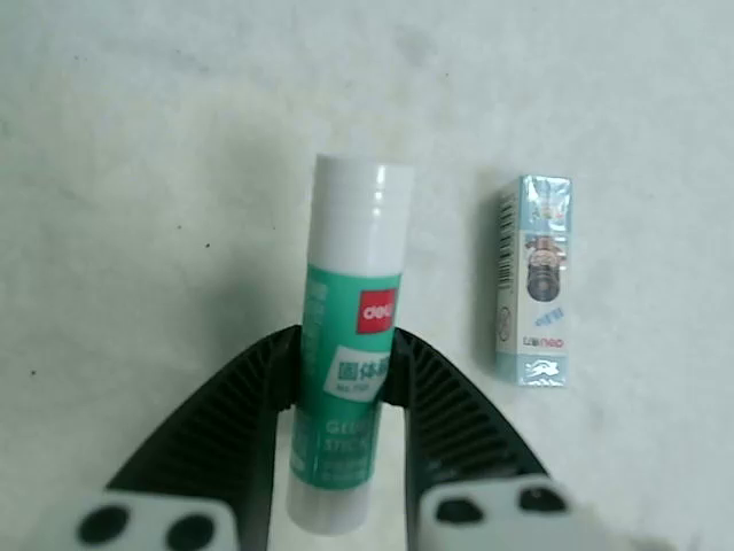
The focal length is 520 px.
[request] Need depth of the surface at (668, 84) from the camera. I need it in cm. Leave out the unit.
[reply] 17.4
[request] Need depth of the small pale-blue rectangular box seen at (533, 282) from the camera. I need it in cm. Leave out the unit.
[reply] 14.5
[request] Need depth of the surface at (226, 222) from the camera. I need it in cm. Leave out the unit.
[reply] 15.1
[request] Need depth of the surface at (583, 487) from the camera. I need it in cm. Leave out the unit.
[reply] 15.5
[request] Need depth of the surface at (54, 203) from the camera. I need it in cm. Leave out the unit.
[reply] 14.5
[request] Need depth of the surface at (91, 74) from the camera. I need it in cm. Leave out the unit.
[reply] 15.1
